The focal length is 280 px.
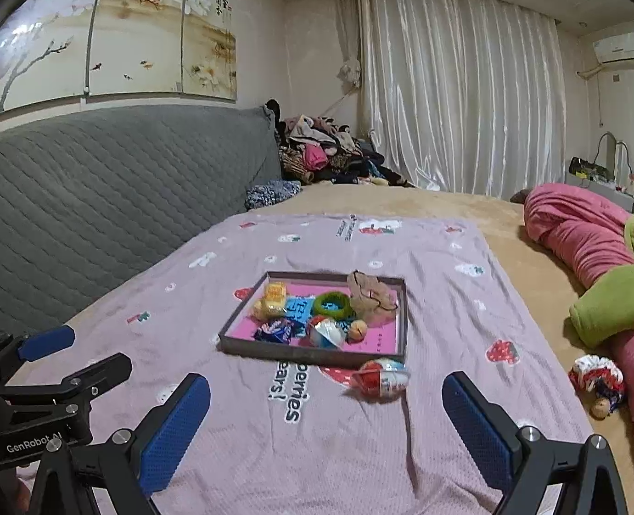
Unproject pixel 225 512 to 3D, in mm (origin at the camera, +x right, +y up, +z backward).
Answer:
(-96, -246, -182)

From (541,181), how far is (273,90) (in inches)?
109.95

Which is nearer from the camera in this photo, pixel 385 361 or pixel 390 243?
pixel 385 361

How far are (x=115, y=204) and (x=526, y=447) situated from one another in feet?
3.229

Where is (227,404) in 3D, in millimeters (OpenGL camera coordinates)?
(-124, -195, -331)

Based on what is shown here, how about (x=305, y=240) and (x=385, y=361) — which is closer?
(x=385, y=361)

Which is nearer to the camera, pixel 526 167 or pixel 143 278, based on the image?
pixel 143 278

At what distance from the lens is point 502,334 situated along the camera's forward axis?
0.400 m

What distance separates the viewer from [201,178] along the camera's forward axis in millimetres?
1127

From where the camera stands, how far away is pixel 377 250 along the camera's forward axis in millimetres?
739

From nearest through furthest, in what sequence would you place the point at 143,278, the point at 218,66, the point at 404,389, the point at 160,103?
1. the point at 404,389
2. the point at 143,278
3. the point at 160,103
4. the point at 218,66

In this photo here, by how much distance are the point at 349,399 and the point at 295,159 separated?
1801 millimetres

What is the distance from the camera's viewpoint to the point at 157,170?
88.6cm

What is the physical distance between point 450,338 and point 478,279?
234 mm

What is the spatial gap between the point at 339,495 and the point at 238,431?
149mm

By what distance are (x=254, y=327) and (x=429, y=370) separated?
0.313 meters

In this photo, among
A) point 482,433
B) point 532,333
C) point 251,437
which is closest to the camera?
point 482,433

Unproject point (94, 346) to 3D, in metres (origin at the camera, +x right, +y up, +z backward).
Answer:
(-0.456, -0.161, -0.418)

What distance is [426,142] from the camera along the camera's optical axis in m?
2.298

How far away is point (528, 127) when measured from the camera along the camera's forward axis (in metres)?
2.006

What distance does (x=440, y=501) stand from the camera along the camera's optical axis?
176mm

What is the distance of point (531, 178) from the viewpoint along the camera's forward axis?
2.202 metres

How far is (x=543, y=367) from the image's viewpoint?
1.029 feet
